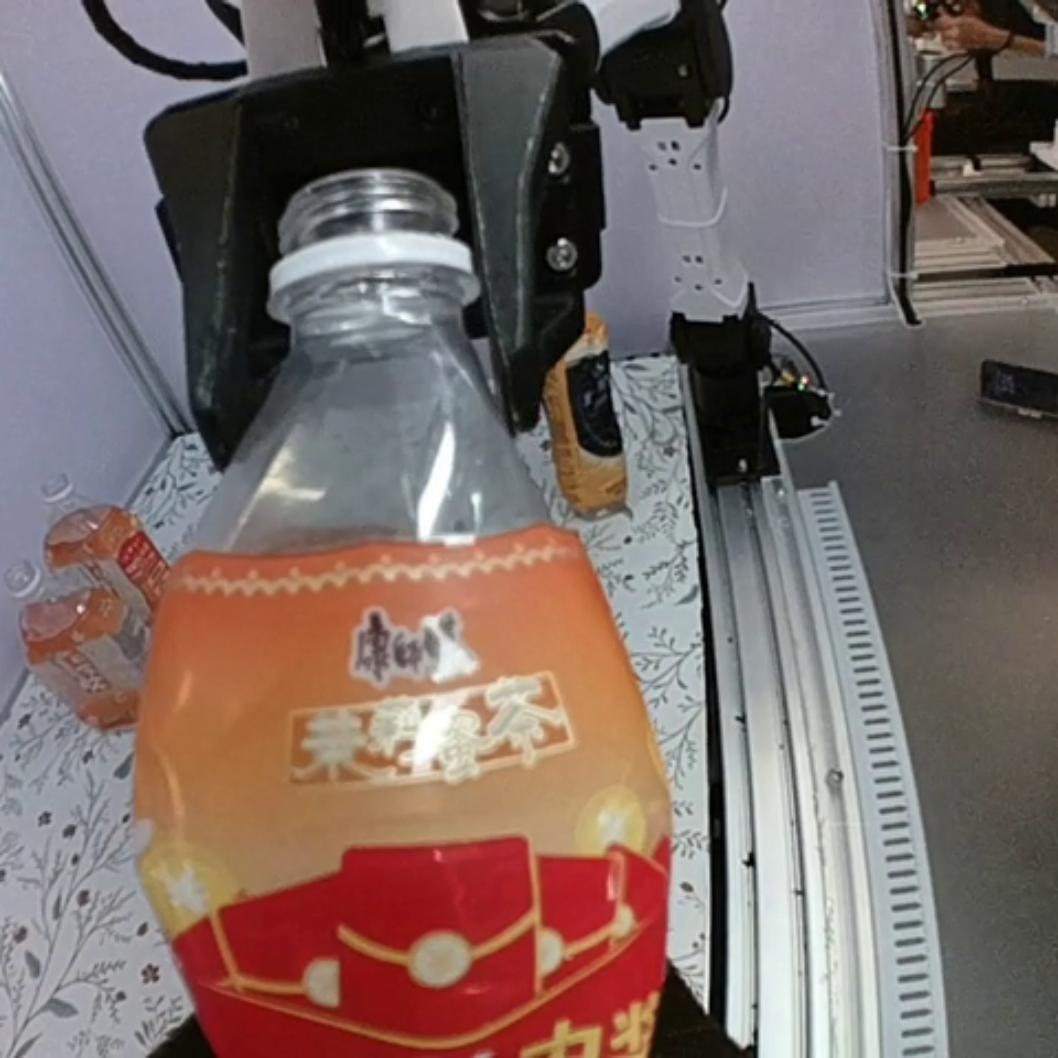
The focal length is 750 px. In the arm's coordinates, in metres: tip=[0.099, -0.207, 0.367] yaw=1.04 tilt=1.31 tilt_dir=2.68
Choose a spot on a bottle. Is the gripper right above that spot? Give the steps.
Bottle: pixel (402, 799)
Going straight down, the gripper lands at: (449, 899)
Error right in the image ≈ 0.010 m (as if seen from straight overhead; perspective puts the point's pixel left of the landing spot)
Error up in the image ≈ -0.009 m (as if seen from straight overhead; perspective puts the point's pixel above the landing spot)
Image right, in the arm's axes = (cos(yaw), sin(yaw)) = (cos(1.04), sin(1.04)) = (0.506, 0.862)
Image up, in the arm's axes = (-sin(yaw), cos(yaw)) = (-0.862, 0.506)
Move = error right · image right + error up · image up = 0.010 · (0.506, 0.862) + (-0.009) · (-0.862, 0.506) = (0.013, 0.004) m
New position = tip + move = (0.099, -0.207) + (0.013, 0.004) = (0.112, -0.203) m
Length of the move = √(0.013² + 0.004²) = 0.014 m
Lined up (within 0.02 m)? 0.014 < 0.02, so yes
